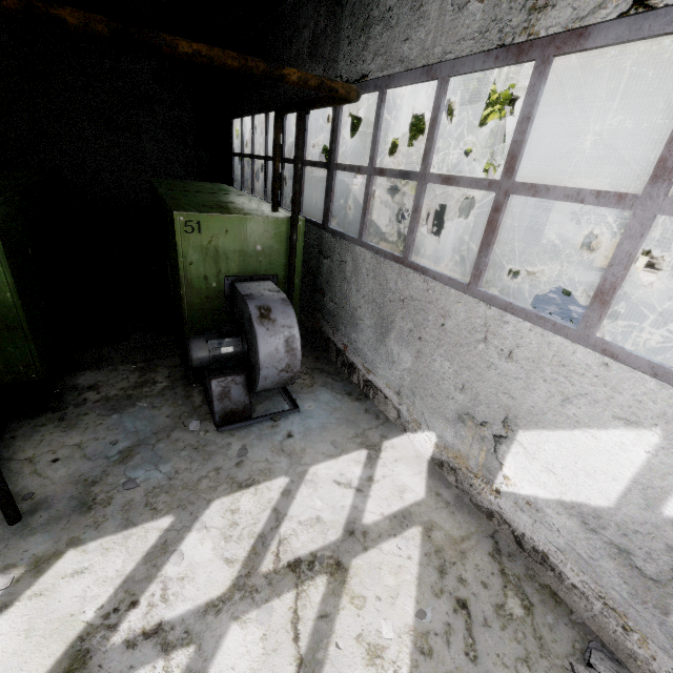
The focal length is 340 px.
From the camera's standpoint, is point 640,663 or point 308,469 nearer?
point 640,663

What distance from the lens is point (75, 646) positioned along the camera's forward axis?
9.24 ft

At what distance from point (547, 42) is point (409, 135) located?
6956 millimetres

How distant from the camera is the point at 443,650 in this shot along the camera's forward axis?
10.1ft

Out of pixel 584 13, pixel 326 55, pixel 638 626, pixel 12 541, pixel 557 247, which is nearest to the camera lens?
pixel 584 13

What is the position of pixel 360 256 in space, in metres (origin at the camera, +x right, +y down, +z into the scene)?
(0.43, -1.45, 6.08)

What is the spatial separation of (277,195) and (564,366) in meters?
4.89

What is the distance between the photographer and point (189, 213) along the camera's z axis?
15.9ft

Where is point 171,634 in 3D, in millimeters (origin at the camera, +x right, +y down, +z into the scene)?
(-1446, 2620, 2957)

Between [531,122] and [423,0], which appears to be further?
[423,0]

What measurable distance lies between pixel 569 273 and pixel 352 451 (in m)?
20.5

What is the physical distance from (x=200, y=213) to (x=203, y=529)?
13.6ft

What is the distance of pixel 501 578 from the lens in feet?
12.2

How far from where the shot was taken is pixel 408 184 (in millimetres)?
18844

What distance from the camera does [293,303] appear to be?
635 cm

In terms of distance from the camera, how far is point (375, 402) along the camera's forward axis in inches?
245

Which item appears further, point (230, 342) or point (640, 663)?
point (230, 342)

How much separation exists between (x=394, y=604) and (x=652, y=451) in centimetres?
272

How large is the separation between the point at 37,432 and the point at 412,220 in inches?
242

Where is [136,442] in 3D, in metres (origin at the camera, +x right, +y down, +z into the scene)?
(-2.86, 1.51, 4.81)

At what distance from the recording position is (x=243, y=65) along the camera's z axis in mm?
2826

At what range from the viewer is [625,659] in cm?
314

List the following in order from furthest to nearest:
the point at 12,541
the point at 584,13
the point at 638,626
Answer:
the point at 12,541 > the point at 638,626 > the point at 584,13
